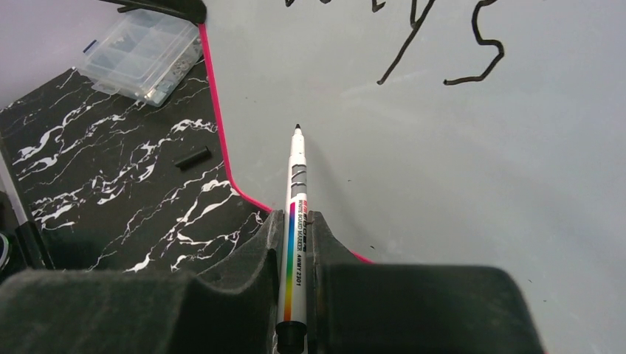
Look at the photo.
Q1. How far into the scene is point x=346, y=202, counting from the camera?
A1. 25.3 centimetres

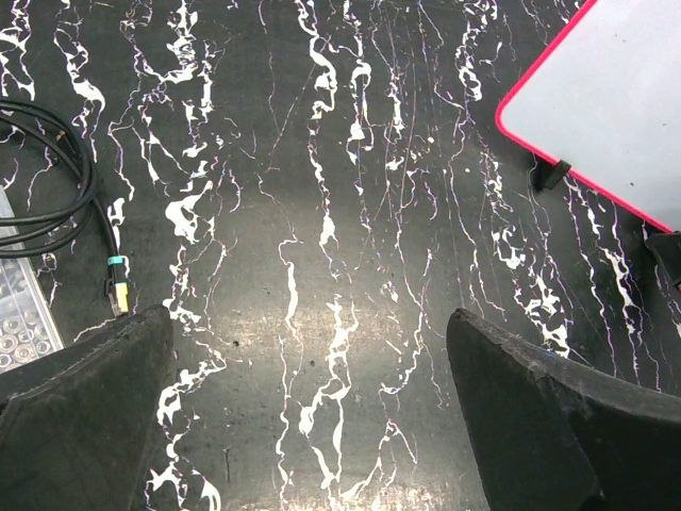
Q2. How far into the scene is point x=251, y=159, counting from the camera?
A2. 40.9 centimetres

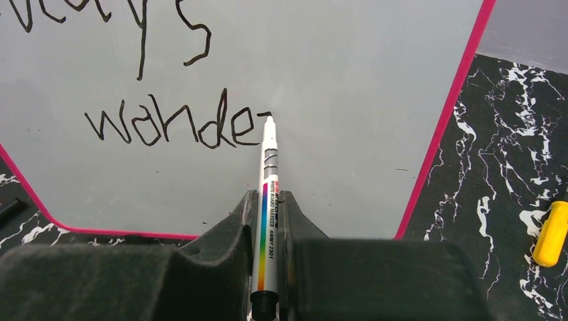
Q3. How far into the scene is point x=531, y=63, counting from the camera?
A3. 45.7 centimetres

